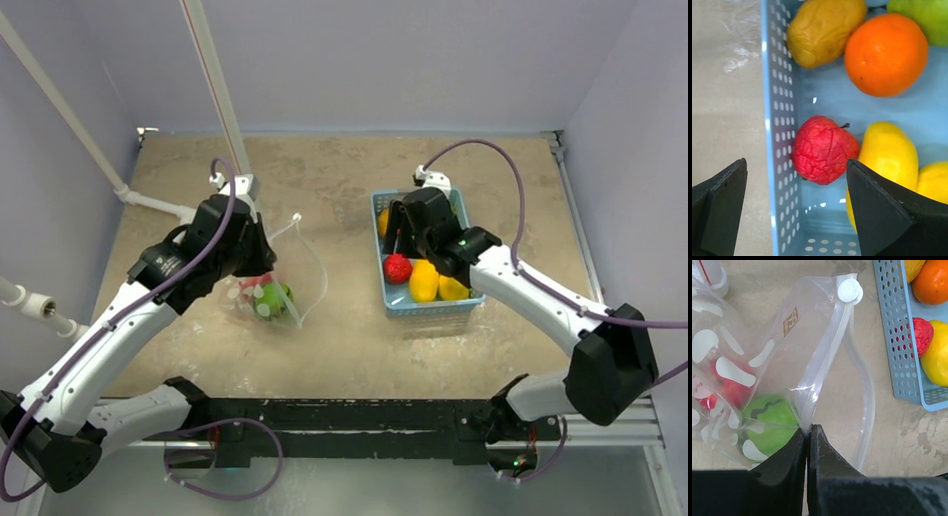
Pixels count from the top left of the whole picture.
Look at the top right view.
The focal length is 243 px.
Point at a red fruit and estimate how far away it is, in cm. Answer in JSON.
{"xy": [824, 149], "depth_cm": 22.3}
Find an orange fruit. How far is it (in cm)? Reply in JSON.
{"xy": [884, 54], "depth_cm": 20.1}
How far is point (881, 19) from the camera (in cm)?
20.8
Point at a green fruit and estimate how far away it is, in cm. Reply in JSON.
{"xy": [943, 10], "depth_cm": 19.3}
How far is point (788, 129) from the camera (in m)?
0.250
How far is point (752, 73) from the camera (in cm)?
30.4
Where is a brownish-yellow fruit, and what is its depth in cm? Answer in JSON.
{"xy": [826, 24], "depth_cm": 22.4}
